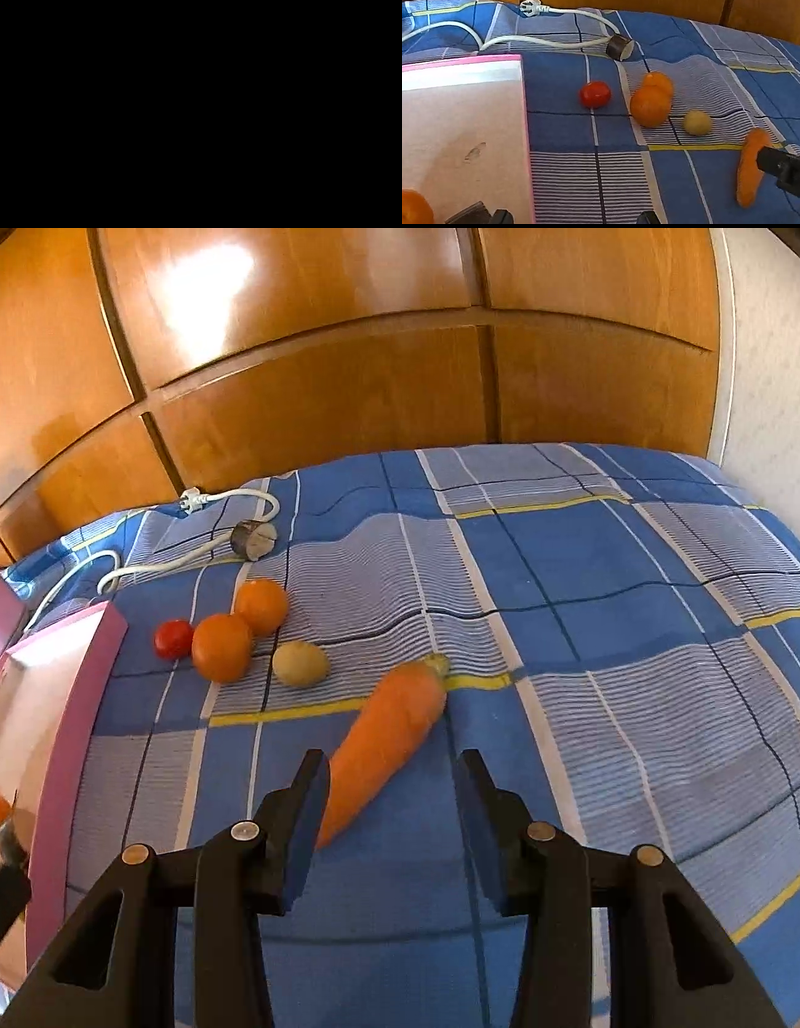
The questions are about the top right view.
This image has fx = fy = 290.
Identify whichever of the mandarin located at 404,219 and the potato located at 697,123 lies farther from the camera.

potato

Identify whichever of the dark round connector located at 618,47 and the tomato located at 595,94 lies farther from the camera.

dark round connector

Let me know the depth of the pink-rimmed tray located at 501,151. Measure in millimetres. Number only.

231

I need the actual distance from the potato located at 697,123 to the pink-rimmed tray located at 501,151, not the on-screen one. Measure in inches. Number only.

7.0

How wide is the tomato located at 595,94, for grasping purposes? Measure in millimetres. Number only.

32

